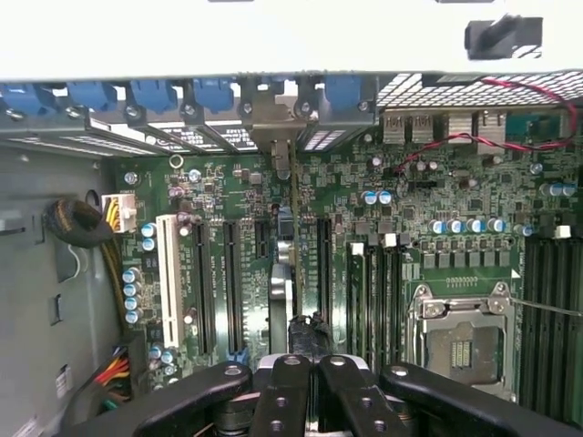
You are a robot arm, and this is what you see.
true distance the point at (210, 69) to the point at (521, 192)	24 centimeters
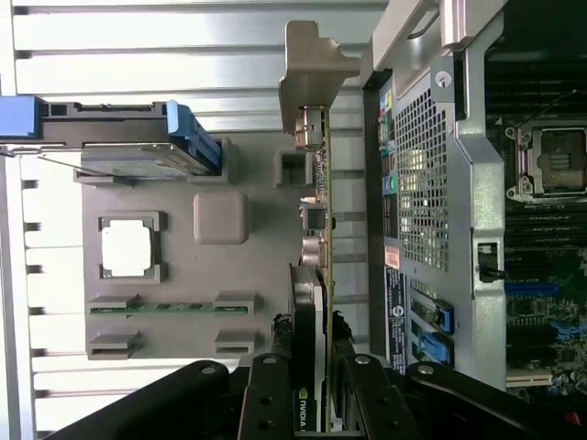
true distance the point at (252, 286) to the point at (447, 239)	19 centimeters
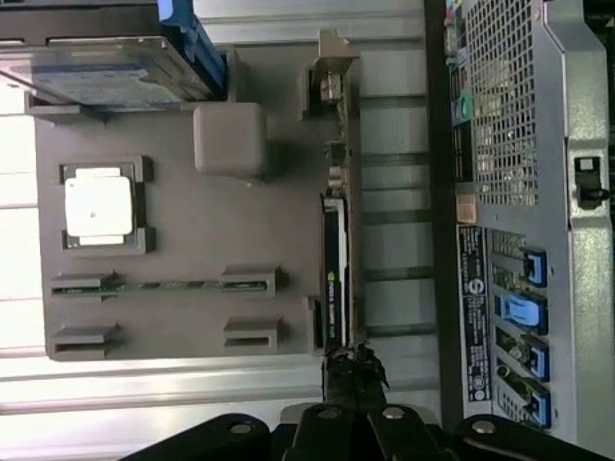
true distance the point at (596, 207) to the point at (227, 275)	22 centimeters
